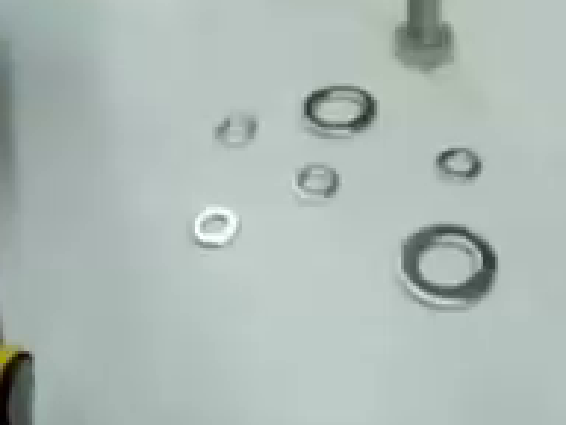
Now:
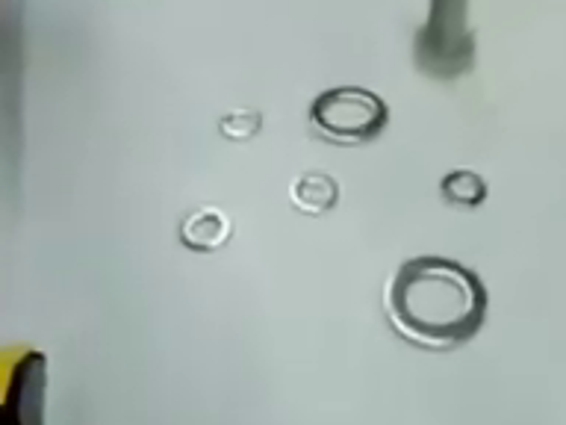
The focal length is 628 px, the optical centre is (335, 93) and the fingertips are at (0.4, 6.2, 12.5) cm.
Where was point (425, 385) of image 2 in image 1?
[441, 345]
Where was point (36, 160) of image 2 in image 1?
[35, 182]
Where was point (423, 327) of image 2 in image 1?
[436, 290]
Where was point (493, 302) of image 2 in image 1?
[501, 263]
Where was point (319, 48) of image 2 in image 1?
[305, 55]
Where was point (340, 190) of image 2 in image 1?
[339, 178]
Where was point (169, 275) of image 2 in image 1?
[179, 274]
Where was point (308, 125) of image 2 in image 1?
[301, 124]
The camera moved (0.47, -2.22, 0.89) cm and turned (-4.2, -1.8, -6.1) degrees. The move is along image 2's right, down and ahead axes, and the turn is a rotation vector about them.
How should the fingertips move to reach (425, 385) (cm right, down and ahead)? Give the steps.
Match in image 1: (441, 345)
Lens distortion: too large to triangulate
Estimated depth ≈ 18.2 cm
Right of the camera ≈ 2.8 cm
Down from the camera ≈ 9.2 cm
From the fingertips = (right, down, depth) − fingertips = (2.8, 9.2, 18.2) − (0.4, 6.2, 12.5) = (2.4, 3.0, 5.7) cm
Between the fingers? no
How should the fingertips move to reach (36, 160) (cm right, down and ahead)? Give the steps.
Match in image 1: (35, 182)
Lens distortion: significant, but it mostly cancels in the depth
With the camera's turn undone = (35, 182) rotated by (4.2, 1.8, 6.1) degrees = (55, 104)
Parallax in y = 104 − 160 = -56 px
Pixels from centre = 104 − 93 = 11 px
Depth = (focal length × move down − pixels from centre × move ahead) ÷ parallax = (628 × (-2.22) − 11 × 0.89) ÷ (-56) = (-1394.16 − 9.79) ÷ (-56) = -1403.95 ÷ (-56) = 25.1 cm
Right of the camera ≈ -13.1 cm
Down from the camera ≈ 2.9 cm
From the fingertips = (right, down, depth) − fingertips = (-13.1, 2.9, 25.1) − (0.4, 6.2, 12.5) = (-13.5, -3.3, 12.6) cm
Between the fingers? no
